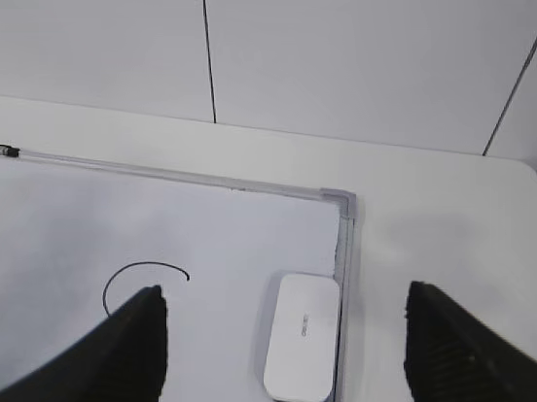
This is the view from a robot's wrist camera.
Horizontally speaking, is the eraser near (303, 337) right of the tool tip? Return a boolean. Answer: true
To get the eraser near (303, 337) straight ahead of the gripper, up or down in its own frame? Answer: down
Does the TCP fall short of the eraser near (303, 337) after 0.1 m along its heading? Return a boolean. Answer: true
